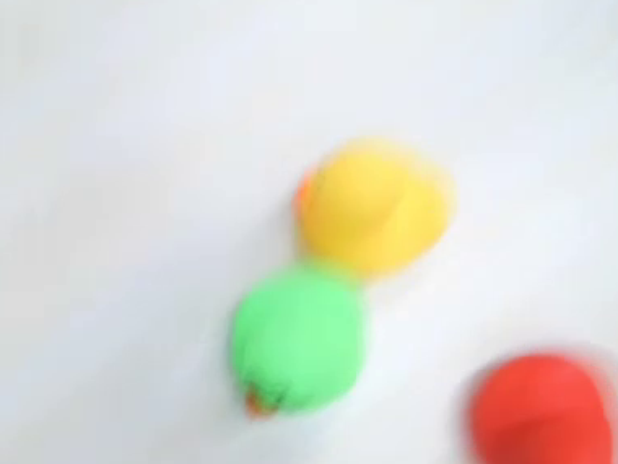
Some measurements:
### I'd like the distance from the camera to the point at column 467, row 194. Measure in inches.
11.3 in

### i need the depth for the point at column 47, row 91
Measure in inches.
11.1 in

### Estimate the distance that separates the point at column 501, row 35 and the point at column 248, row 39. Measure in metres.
0.120 m

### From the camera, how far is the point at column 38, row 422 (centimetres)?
22.3 cm

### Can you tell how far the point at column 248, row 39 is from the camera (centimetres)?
30.3 cm

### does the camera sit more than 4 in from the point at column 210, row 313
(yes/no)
yes

